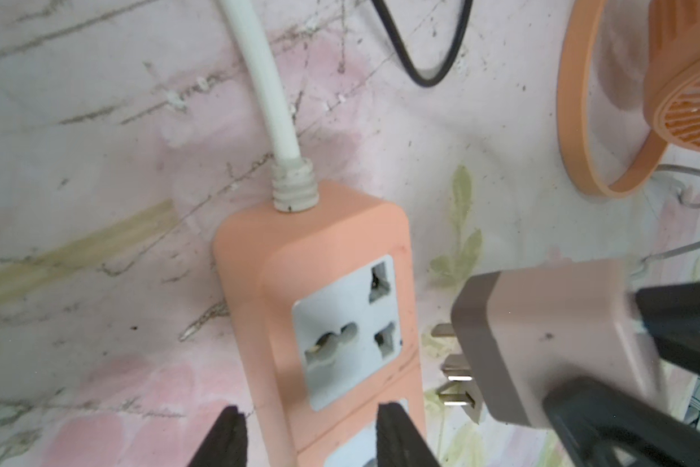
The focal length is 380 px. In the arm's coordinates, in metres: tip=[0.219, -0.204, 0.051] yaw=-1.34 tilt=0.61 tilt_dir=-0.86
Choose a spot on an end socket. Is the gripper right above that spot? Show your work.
End socket: pixel (346, 332)
Spot straight below the gripper: (297, 408)
Error right in the picture ~ 0.018 m
Error up in the picture ~ 0.014 m
Picture right, in the arm's axes = (cos(yaw), sin(yaw)) = (cos(-1.34), sin(-1.34)) = (0.229, -0.973)
Picture up, in the arm's axes = (-sin(yaw), cos(yaw)) = (0.973, 0.229)
Move = error right * picture right + error up * picture up = 0.018 * (0.229, -0.973) + 0.014 * (0.973, 0.229) = (0.018, -0.014) m
Goal = tip + move = (0.219, -0.204) + (0.018, -0.014) = (0.237, -0.218) m
Length of the move = sqrt(0.018**2 + (-0.014)**2) = 0.023 m
Lined up (within 0.02 m)? 0.023 >= 0.02, so no
